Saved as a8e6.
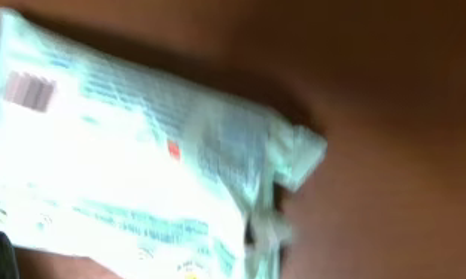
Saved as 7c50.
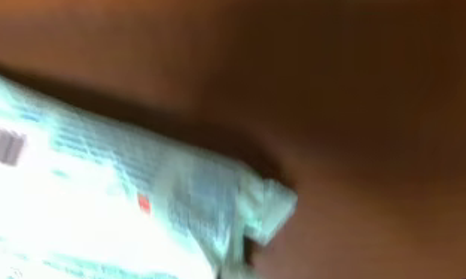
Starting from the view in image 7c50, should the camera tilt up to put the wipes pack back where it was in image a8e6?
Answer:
no
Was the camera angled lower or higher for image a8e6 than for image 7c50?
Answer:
lower
